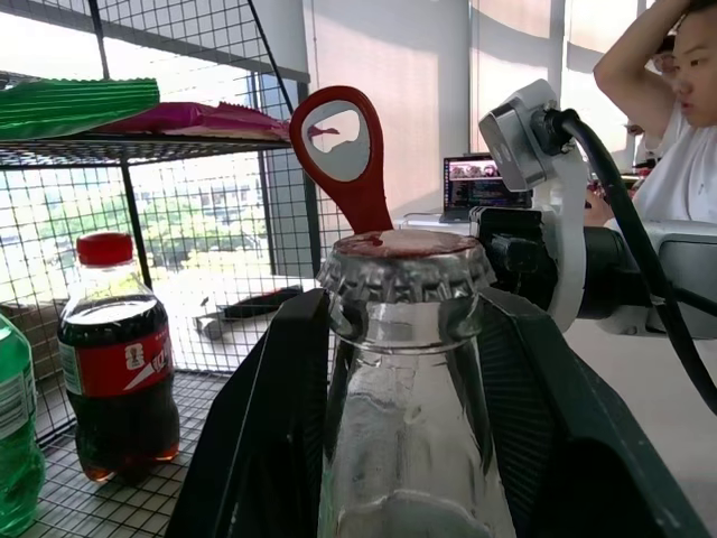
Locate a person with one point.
(x=672, y=112)
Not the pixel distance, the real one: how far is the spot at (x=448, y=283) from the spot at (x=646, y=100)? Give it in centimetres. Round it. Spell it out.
One hundred thirteen centimetres
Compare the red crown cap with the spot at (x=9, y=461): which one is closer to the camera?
The red crown cap
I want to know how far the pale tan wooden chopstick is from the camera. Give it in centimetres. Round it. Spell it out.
Pale tan wooden chopstick not visible
